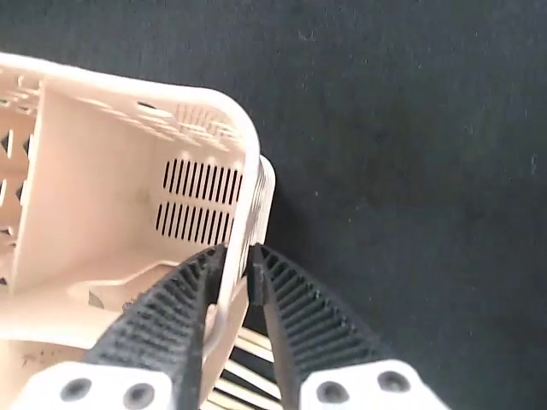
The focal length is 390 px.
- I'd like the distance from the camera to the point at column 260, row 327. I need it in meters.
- 0.255 m.
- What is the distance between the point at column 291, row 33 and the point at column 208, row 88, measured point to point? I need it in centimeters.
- 6.7 cm.
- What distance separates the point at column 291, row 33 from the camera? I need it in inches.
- 10.3 in.
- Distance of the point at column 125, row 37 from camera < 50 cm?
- Yes.
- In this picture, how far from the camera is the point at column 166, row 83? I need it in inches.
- 10.5 in.
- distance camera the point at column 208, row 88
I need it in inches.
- 10.4 in.
